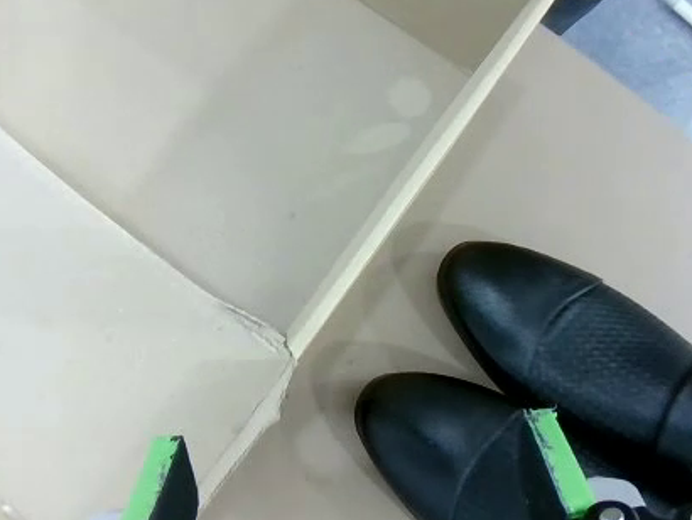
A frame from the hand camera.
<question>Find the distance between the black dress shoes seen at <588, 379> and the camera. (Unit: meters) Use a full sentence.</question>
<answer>The distance between the lens and the black dress shoes seen at <588, 379> is 0.292 metres.</answer>
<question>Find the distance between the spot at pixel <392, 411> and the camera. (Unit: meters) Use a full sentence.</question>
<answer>The distance between the lens and the spot at pixel <392, 411> is 0.299 metres.</answer>
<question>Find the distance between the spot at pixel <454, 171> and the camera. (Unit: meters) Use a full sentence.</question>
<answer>The distance between the lens and the spot at pixel <454, 171> is 0.362 metres.</answer>
